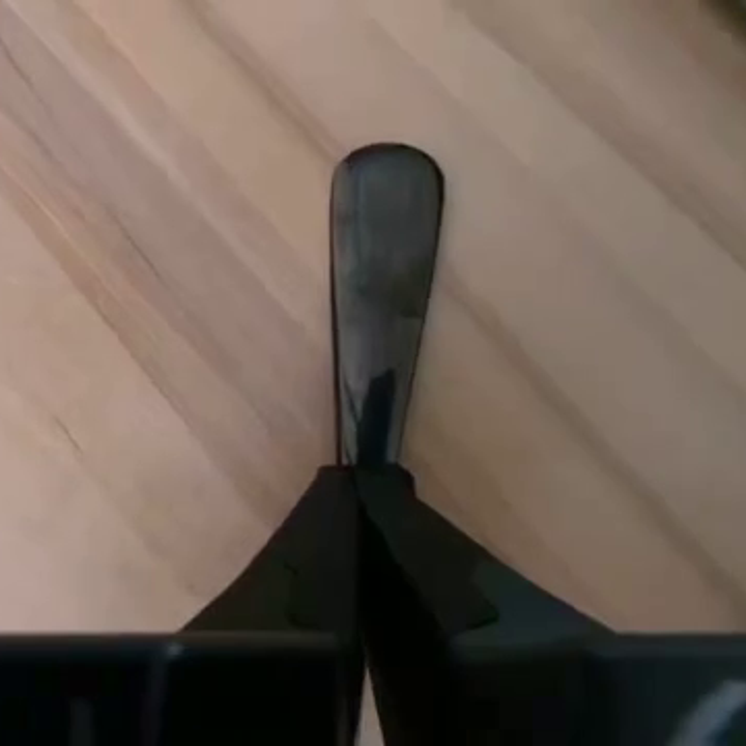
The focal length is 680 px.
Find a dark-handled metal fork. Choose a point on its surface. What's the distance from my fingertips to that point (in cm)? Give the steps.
Where the fingertips would meet: at (362, 492), depth ≈ 10.9 cm
Dark-handled metal fork: at (378, 280), depth ≈ 10.1 cm
Ahead = object depth - fingertip depth = 10.1 - 10.9 = -0.8 cm
Right of the fingertips ≈ 0.2 cm
Down from the fingertips ≈ -3.3 cm
Straight-line distance = sqrt(ahead^2 + right^2 + down^2) = sqrt((-0.8)^2 + 0.2^2 + (-3.3)^2) = 3.4 cm
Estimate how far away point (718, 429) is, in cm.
10.1
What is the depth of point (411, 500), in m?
0.092
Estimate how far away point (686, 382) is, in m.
0.102
